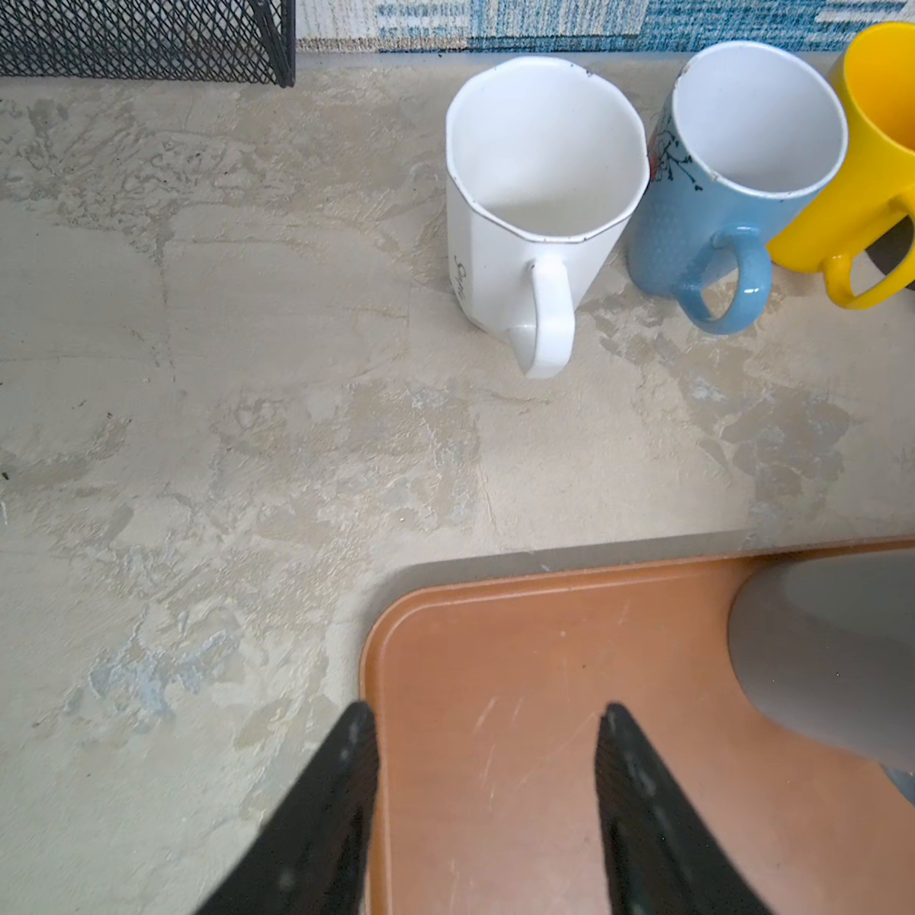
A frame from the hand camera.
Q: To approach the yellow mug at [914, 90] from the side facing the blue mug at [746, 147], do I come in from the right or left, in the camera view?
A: Left
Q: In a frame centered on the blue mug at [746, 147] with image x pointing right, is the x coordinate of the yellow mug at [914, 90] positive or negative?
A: Positive
